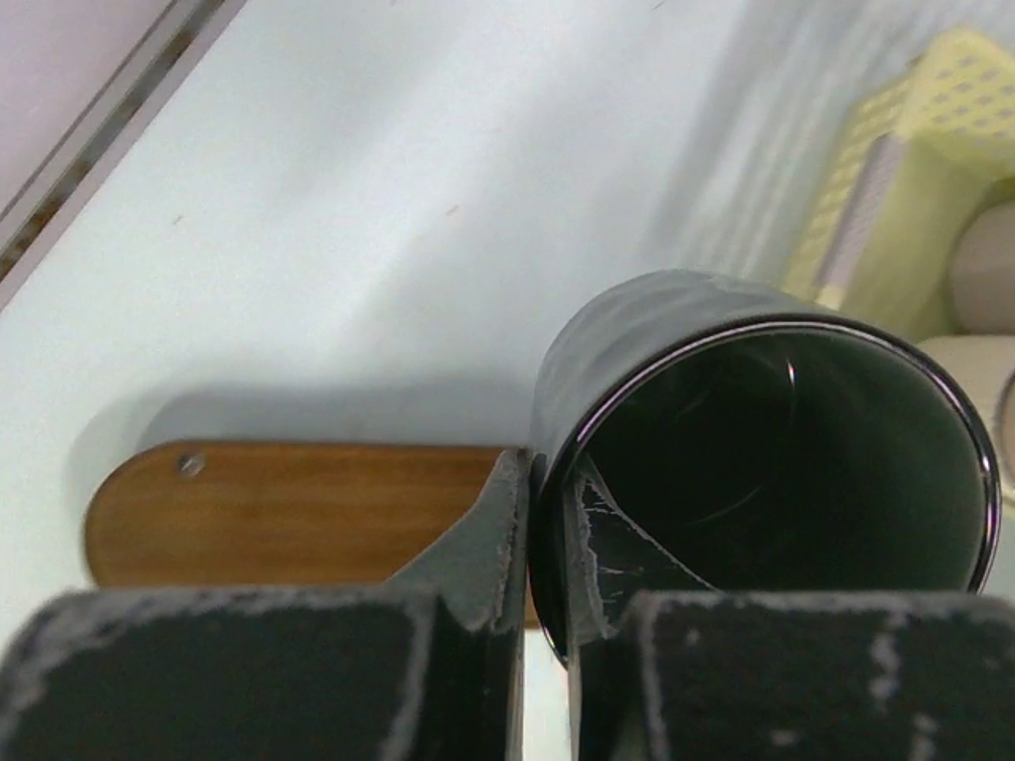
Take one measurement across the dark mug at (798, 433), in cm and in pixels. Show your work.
Physical size: about 8.4 cm
Endpoints: (532, 478), (970, 405)
Size in pixels = sqrt((970 - 532)^2 + (478 - 405)^2) = 444 px
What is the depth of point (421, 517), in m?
0.355
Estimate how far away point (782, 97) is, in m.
0.405
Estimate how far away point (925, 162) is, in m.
0.426
